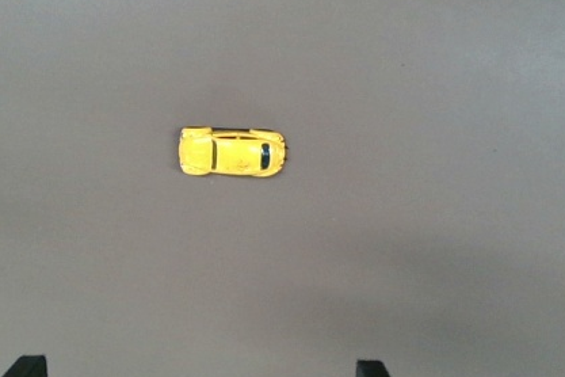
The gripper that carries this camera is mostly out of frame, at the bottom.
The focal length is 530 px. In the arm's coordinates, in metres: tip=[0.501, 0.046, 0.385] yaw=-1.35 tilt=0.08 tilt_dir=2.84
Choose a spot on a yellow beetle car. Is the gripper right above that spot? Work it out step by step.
Yellow beetle car: pixel (229, 151)
Spot straight below the gripper: (240, 173)
Offset right in the picture ≈ -0.010 m
Offset up in the picture ≈ 0.022 m
Picture right, in the arm's axes = (cos(yaw), sin(yaw)) = (cos(-1.35), sin(-1.35)) = (0.219, -0.976)
Picture up, in the arm's axes = (-sin(yaw), cos(yaw)) = (0.976, 0.219)
Move = offset right × picture right + offset up × picture up = -0.010 × (0.219, -0.976) + 0.022 × (0.976, 0.219) = (0.019, 0.015) m
New position = tip + move = (0.501, 0.046) + (0.019, 0.015) = (0.520, 0.061) m
Length of the move = √(0.019² + 0.015²) = 0.024 m
Lined up (within 0.02 m)? 0.024 ≥ 0.02, so no
